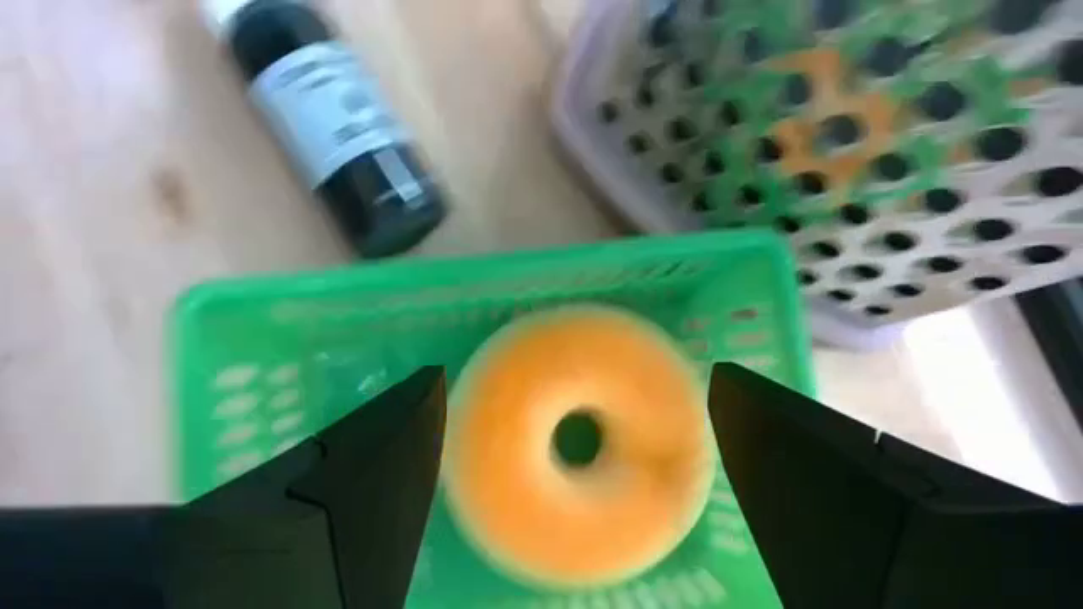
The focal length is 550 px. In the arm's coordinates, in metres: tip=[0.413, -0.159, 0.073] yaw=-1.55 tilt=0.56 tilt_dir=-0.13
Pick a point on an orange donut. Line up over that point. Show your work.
Orange donut: pixel (576, 444)
Where the gripper would land: (561, 397)
Error right in the picture ~ 0.006 m
Error up in the picture ~ -0.013 m
Picture right, in the arm's axes = (cos(yaw), sin(yaw)) = (cos(-1.55), sin(-1.55)) = (0.021, -1.000)
Picture up, in the arm's axes = (-sin(yaw), cos(yaw)) = (1.000, 0.021)
Move = error right * picture right + error up * picture up = 0.006 * (0.021, -1.000) + (-0.013) * (1.000, 0.021) = (-0.013, -0.006) m
Target = tip + move = (0.413, -0.159) + (-0.013, -0.006) = (0.400, -0.165) m
Distance to move = sqrt((-0.013)**2 + (-0.006)**2) = 0.014 m
Lined up before the move (within 0.02 m)? 0.014 < 0.02, so yes
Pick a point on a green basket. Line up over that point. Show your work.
Green basket: pixel (390, 342)
Where the gripper would land: (561, 397)
Error right in the picture ~ -0.053 m
Error up in the picture ~ 0.017 m
Picture right, in the arm's axes = (cos(yaw), sin(yaw)) = (cos(-1.55), sin(-1.55)) = (0.021, -1.000)
Picture up, in the arm's axes = (-sin(yaw), cos(yaw)) = (1.000, 0.021)
Move = error right * picture right + error up * picture up = -0.053 * (0.021, -1.000) + 0.017 * (1.000, 0.021) = (0.016, 0.053) m
Target = tip + move = (0.413, -0.159) + (0.016, 0.053) = (0.429, -0.106) m
Distance to move = sqrt(0.016**2 + 0.053**2) = 0.055 m
Lined up before the move (within 0.02 m)? 0.055 >= 0.02, so no
